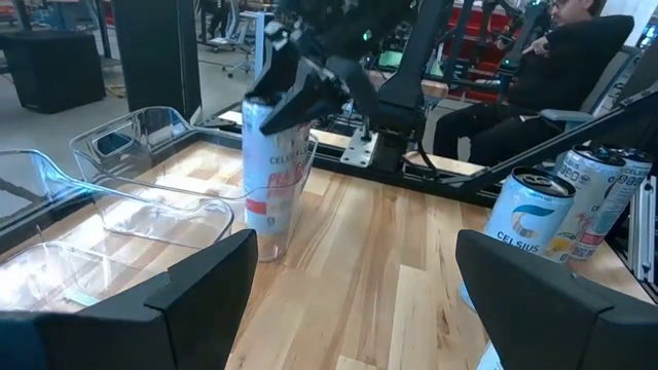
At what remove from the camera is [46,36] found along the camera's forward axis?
8.917 feet

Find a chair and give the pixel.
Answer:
(608,79)

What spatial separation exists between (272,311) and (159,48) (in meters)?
2.78

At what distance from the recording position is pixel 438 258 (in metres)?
0.43

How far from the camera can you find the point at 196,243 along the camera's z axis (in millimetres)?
400

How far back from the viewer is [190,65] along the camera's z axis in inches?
112.22

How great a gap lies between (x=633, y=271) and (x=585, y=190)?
17.9 centimetres

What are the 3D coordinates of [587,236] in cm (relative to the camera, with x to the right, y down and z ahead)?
(33.4, 6.3, 43.0)

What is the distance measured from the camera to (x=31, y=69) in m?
2.62

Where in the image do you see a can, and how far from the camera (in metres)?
(269, 176), 0.335 metres

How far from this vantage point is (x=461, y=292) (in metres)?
0.38

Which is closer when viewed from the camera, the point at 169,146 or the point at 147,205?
the point at 147,205

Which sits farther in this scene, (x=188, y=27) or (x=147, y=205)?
(x=188, y=27)

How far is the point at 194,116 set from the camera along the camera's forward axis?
10.101 feet

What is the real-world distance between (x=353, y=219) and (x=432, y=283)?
0.14 metres

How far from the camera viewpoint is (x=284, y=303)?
33.9 cm

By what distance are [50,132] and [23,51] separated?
0.69 meters

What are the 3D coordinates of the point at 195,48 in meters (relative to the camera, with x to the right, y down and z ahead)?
(-1.170, -1.204, 2.858)

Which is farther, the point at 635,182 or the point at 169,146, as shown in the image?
the point at 169,146
